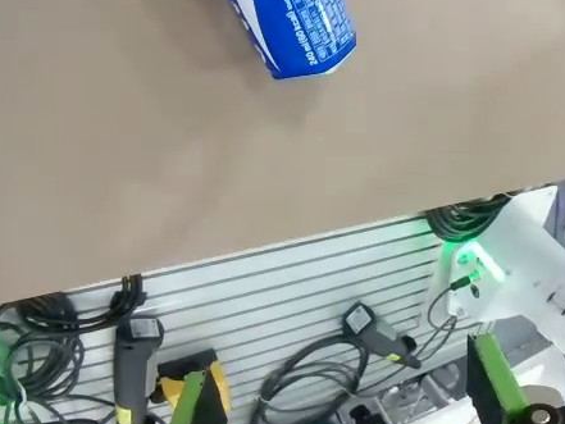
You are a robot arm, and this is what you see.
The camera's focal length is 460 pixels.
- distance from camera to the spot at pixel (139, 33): 22.6 cm
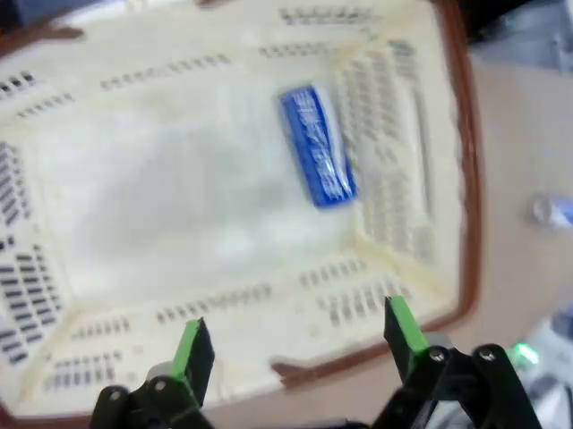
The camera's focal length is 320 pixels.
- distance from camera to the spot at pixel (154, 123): 31.8 cm
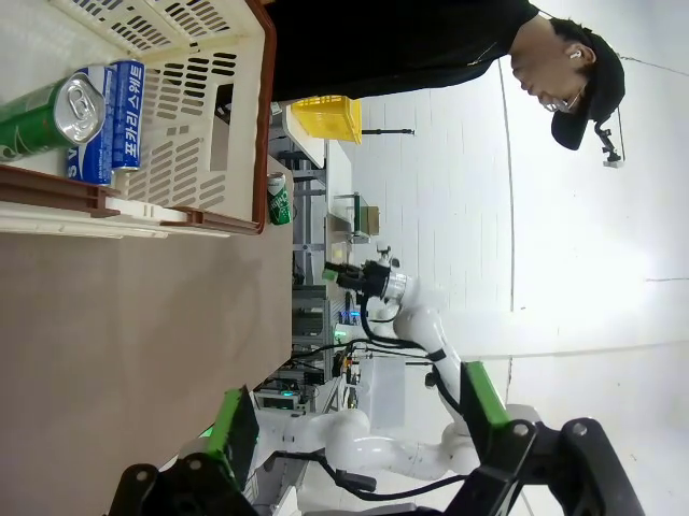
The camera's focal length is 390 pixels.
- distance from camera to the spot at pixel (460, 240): 441.5 cm
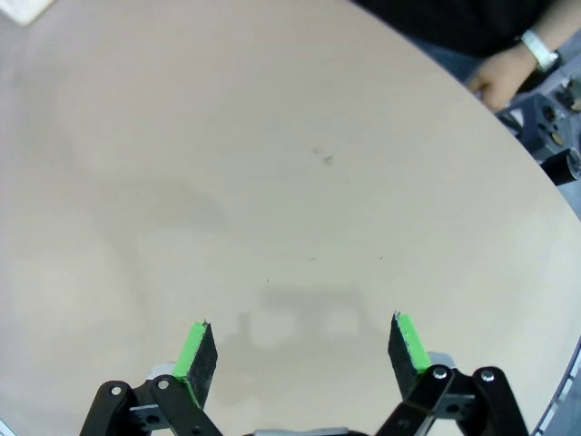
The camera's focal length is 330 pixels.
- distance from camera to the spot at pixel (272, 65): 29.2 cm
